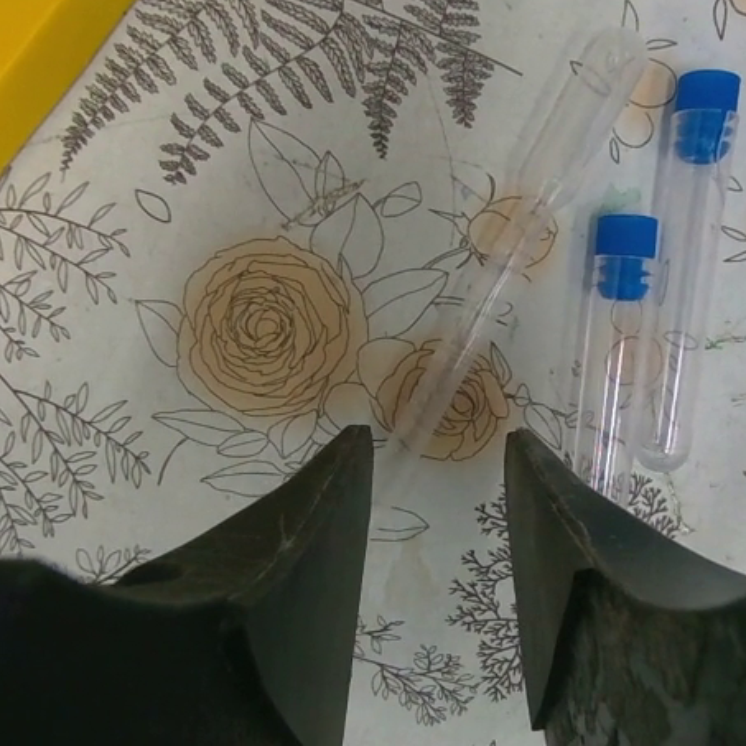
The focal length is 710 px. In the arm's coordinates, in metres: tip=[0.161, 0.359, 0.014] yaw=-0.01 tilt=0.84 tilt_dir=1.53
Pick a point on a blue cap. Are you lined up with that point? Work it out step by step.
Blue cap: pixel (708, 88)
Where the gripper would land if lowered vertically: (436, 440)
Gap right in the picture ≈ 0.055 m
Gap up in the picture ≈ 0.074 m
Picture right, in the arm's axes = (cos(yaw), sin(yaw)) = (cos(-0.01), sin(-0.01)) = (1.000, -0.010)
Picture up, in the arm's axes = (-sin(yaw), cos(yaw)) = (0.010, 1.000)
Move = gap right * picture right + gap up * picture up = 0.055 * (1.000, -0.010) + 0.074 * (0.010, 1.000) = (0.056, 0.073) m
New position = tip + move = (0.161, 0.359) + (0.056, 0.073) = (0.217, 0.432) m
Distance to move = sqrt(0.056^2 + 0.073^2) = 0.092 m
Lined up (within 0.02 m)? 0.092 >= 0.02, so no
